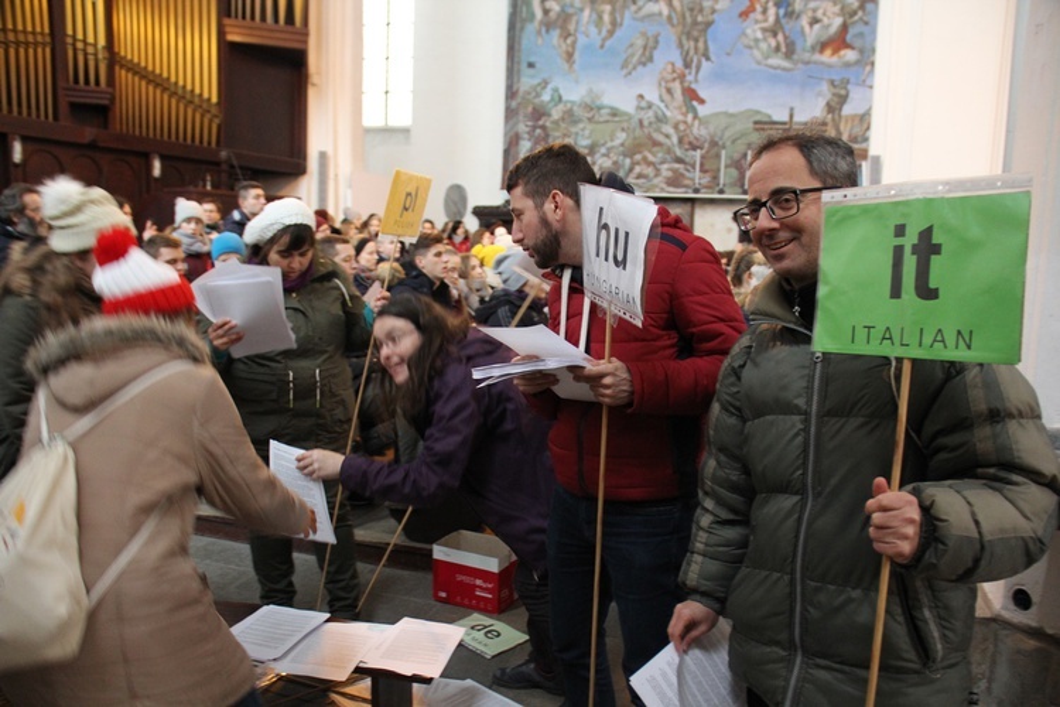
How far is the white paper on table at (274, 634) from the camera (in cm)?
261.9
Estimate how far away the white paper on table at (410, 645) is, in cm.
249.6
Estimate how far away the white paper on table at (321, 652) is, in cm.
250.4
